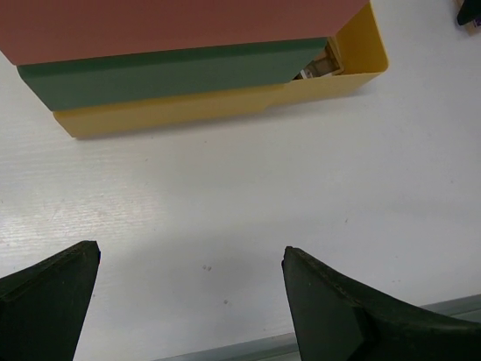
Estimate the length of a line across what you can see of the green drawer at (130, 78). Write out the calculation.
Real span ≈ 19.2 cm
Edges: (32, 88), (310, 60)
Span in pixels = √((310 − 32)² + (88 − 60)²) = 279 px
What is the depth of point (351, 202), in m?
0.383
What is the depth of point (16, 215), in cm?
32.8
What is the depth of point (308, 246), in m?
0.372
